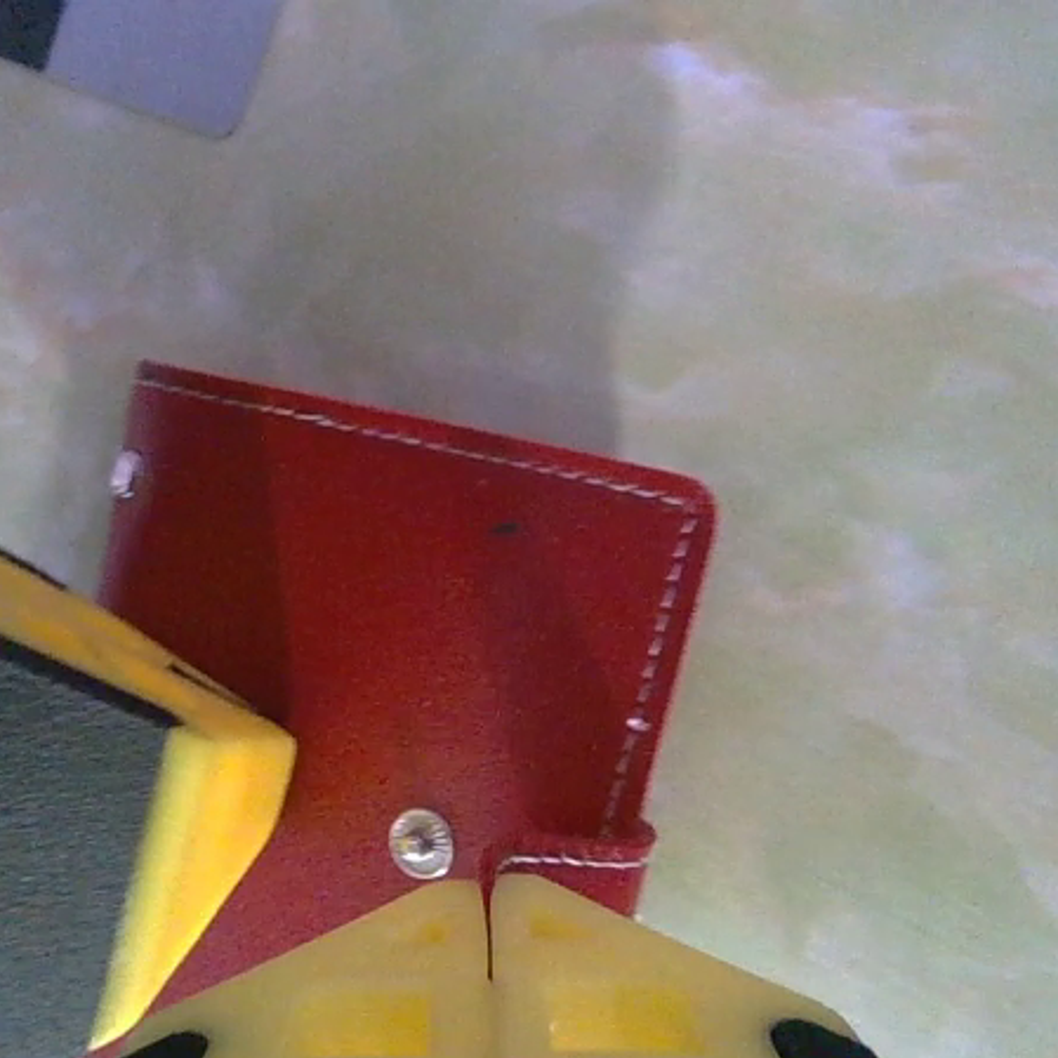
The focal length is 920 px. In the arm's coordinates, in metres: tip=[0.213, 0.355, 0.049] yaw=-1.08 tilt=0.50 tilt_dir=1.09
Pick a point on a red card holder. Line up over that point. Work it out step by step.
Red card holder: pixel (455, 606)
Going straight down, the gripper lands at: (533, 862)
Offset right in the picture: about -0.009 m
Offset up in the picture: about 0.031 m
Picture right, in the arm's axes = (cos(yaw), sin(yaw)) = (cos(-1.08), sin(-1.08)) = (0.471, -0.882)
Picture up, in the arm's axes = (-sin(yaw), cos(yaw)) = (0.882, 0.471)
Move = offset right * picture right + offset up * picture up = -0.009 * (0.471, -0.882) + 0.031 * (0.882, 0.471) = (0.023, 0.023) m
Goal = tip + move = (0.213, 0.355) + (0.023, 0.023) = (0.236, 0.378) m
Length of the move = sqrt(0.023^2 + 0.023^2) = 0.033 m
Lined up before the move (within 0.02 m)? 0.033 >= 0.02, so no
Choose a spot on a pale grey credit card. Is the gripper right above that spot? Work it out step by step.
Pale grey credit card: pixel (177, 60)
Going straight down, the gripper lands at: (533, 862)
Offset right in the picture: about -0.055 m
Offset up in the picture: about 0.112 m
Picture right, in the arm's axes = (cos(yaw), sin(yaw)) = (cos(-1.08), sin(-1.08)) = (0.471, -0.882)
Picture up, in the arm's axes = (-sin(yaw), cos(yaw)) = (0.882, 0.471)
Move = offset right * picture right + offset up * picture up = -0.055 * (0.471, -0.882) + 0.112 * (0.882, 0.471) = (0.073, 0.101) m
Goal = tip + move = (0.213, 0.355) + (0.073, 0.101) = (0.286, 0.456) m
Length of the move = sqrt(0.073^2 + 0.101^2) = 0.125 m
Lined up (within 0.02 m)? 0.125 >= 0.02, so no
